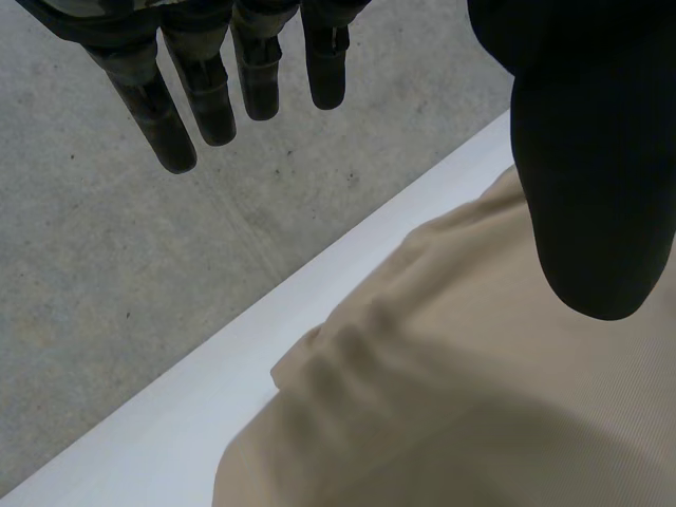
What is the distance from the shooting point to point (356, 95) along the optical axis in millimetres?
735

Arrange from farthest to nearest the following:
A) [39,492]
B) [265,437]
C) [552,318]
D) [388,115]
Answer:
[388,115] → [39,492] → [265,437] → [552,318]

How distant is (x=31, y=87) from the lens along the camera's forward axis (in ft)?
1.750

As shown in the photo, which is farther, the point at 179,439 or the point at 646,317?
the point at 179,439

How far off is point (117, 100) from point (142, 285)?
0.263m

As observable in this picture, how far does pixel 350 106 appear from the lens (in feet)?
2.397

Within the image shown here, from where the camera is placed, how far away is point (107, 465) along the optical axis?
16.81 inches

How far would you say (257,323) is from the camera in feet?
1.852

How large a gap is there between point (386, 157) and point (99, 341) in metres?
0.552

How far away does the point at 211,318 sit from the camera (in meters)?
0.641

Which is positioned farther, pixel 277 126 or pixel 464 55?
pixel 464 55

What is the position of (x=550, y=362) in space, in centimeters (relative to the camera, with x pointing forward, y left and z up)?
(22.9, -11.8, -5.9)

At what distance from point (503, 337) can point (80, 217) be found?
1.823 feet

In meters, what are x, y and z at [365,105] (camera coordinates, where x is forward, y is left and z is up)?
(0.744, -0.048, 0.273)

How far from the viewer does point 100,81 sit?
1.859 feet

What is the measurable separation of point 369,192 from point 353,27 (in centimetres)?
29.0

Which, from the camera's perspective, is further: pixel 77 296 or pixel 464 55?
pixel 464 55

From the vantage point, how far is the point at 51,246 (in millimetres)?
549

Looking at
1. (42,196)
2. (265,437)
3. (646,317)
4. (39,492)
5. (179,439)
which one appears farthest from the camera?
(42,196)

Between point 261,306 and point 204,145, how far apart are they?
0.852ft

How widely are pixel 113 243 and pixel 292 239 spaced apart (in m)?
0.264

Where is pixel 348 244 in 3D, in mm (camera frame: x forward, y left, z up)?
(657, -14, 20)

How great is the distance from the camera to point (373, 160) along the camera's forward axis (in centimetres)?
75.4
